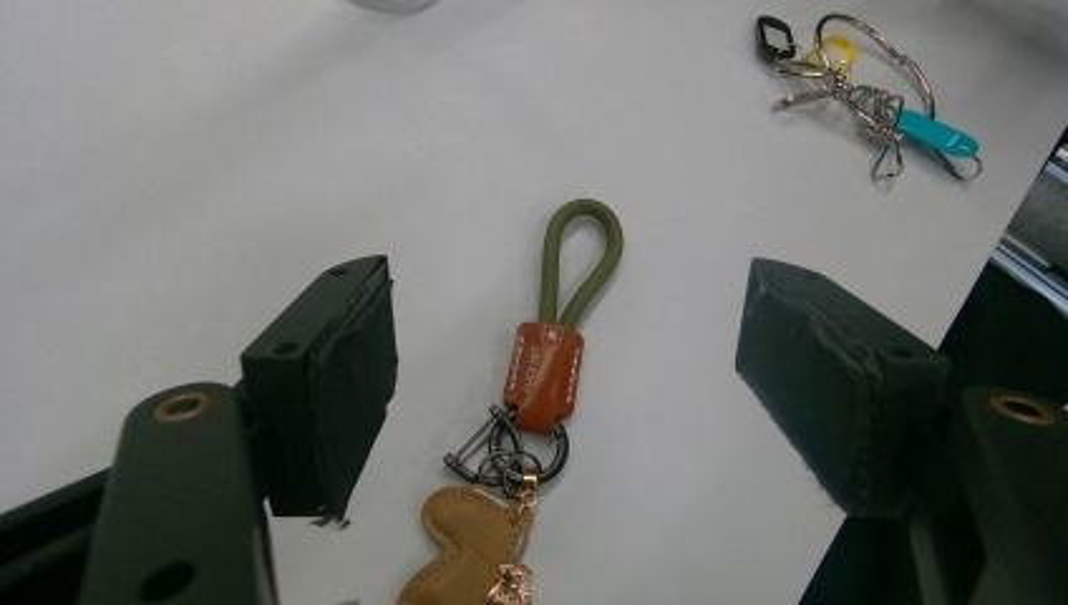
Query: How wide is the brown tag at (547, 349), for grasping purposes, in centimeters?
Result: 2.3 cm
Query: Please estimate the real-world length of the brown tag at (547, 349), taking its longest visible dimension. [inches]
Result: 1.5 in
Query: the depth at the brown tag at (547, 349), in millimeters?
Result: 198 mm
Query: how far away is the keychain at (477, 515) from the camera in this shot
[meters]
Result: 0.174 m
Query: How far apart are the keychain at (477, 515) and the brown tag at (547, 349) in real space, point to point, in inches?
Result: 2.4 in
